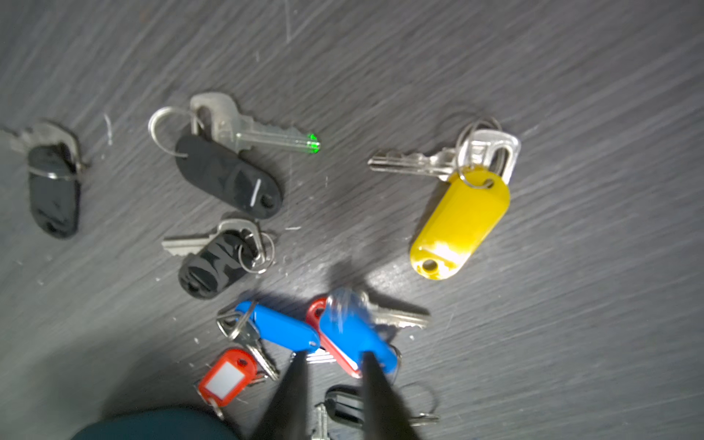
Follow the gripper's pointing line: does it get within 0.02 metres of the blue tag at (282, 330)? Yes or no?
No.

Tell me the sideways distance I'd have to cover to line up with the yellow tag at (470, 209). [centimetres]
5.0 centimetres to the right.

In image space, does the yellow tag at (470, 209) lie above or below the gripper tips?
Above.

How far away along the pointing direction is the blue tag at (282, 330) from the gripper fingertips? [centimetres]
Around 3.0 centimetres.

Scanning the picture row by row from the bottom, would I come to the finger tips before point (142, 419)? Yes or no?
No.

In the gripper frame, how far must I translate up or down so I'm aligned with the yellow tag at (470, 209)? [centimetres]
4.8 centimetres up.

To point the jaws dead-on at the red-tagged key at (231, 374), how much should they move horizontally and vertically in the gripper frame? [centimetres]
6.9 centimetres to the left and 5.9 centimetres down.

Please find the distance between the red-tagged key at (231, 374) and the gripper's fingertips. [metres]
Around 0.097 metres.

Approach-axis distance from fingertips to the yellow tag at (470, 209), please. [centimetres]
Around 2.6 centimetres.

